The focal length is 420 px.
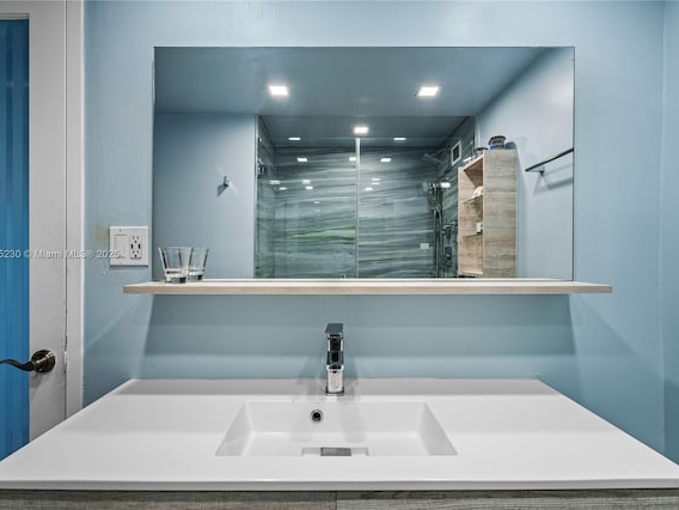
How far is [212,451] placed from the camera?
0.87m

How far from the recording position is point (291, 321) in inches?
51.8

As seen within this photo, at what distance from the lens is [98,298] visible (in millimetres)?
1312

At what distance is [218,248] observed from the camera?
1.29 metres

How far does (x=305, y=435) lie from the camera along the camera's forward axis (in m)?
1.14

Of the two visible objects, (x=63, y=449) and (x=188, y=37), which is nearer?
(x=63, y=449)

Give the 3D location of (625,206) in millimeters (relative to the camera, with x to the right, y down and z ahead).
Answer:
(895, -151, 1287)

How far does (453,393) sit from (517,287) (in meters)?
0.35

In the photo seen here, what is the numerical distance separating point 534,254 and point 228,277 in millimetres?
949

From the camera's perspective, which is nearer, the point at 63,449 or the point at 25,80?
the point at 63,449

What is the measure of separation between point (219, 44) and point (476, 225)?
0.97m

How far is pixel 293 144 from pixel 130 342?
795mm

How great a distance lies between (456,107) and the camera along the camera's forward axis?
4.20 feet

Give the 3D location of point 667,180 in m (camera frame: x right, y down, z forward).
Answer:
(1.01, -0.23, 1.27)

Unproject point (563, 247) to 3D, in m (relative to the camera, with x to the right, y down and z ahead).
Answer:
(0.70, -0.02, 1.28)

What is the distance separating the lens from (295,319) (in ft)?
4.31

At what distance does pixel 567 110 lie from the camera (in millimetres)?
1274

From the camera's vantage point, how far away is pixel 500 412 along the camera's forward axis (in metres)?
1.06

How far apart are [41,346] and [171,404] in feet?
1.59

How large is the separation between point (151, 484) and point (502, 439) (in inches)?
27.9
